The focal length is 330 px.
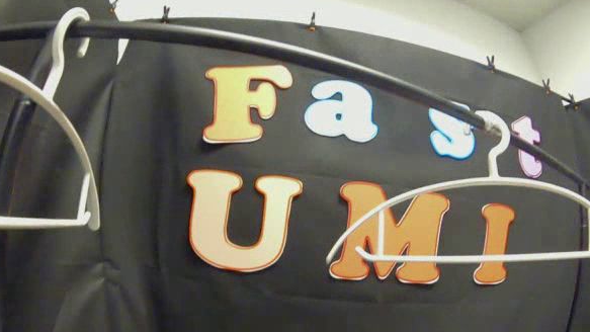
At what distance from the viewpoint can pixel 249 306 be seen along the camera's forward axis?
0.804m

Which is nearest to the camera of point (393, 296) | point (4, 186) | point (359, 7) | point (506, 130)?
point (4, 186)

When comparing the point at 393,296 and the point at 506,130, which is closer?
the point at 506,130

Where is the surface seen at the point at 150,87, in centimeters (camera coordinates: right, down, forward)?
(-46.6, -31.3, 97.7)

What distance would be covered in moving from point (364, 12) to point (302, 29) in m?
0.679

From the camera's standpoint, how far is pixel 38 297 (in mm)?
542

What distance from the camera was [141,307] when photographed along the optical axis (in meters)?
0.797

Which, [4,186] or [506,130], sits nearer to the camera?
[4,186]

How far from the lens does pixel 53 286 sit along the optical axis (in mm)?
596

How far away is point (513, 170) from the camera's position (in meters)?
0.970

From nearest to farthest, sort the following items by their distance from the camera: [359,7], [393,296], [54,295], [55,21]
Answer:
[55,21] → [54,295] → [393,296] → [359,7]

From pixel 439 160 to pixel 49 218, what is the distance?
1146 millimetres

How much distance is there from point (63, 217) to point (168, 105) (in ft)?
1.704

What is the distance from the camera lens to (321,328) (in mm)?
789

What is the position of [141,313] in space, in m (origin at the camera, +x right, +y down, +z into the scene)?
(-0.454, 0.492, 0.791)

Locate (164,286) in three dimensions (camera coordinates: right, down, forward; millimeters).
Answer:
(-379, 398, 829)

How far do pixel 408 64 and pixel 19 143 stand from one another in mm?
1250

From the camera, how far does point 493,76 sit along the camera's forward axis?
3.699ft

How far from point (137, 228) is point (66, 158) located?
1.054 feet

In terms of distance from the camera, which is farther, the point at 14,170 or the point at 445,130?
the point at 445,130

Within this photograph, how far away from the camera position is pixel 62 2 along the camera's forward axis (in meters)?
0.589

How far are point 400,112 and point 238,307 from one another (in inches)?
33.83

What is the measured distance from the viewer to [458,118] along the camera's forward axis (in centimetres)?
31.5
